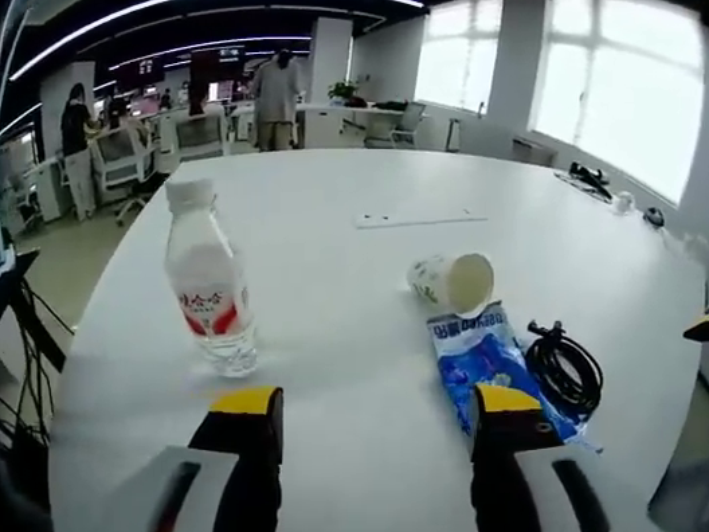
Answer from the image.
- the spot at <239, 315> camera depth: 19.1 cm
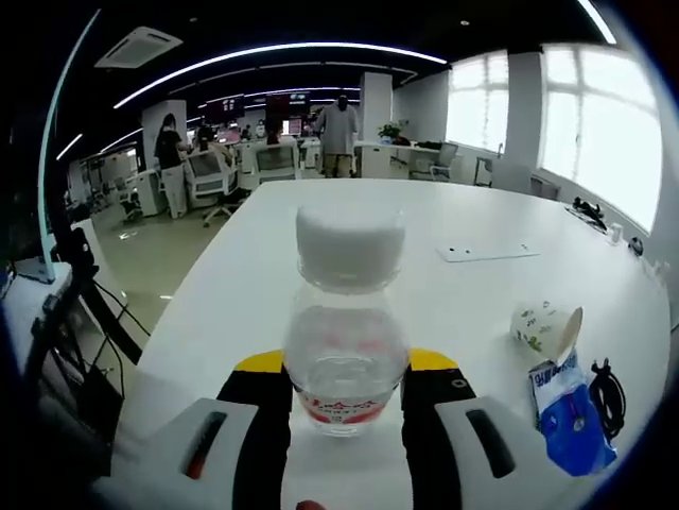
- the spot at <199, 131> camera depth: 180.2 cm
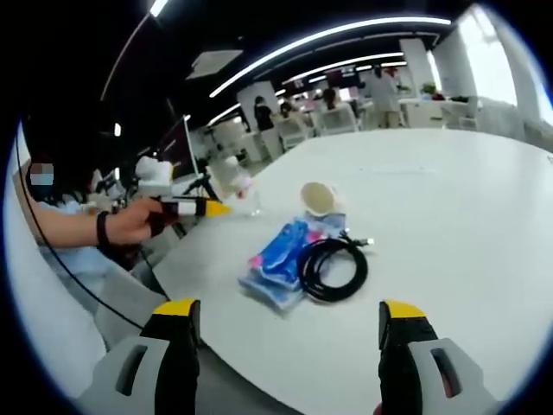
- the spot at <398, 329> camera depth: 6.4 cm
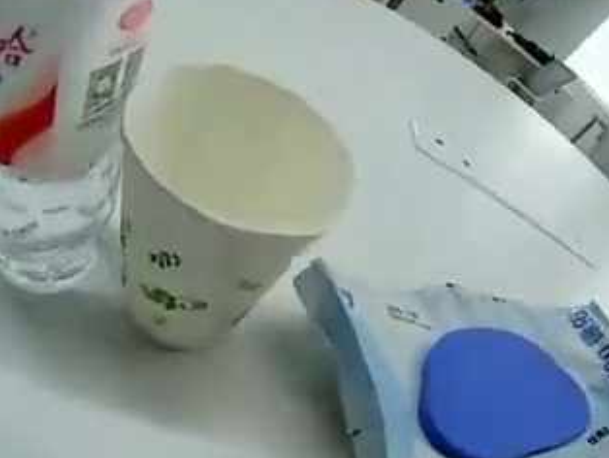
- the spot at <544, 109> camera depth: 283.8 cm
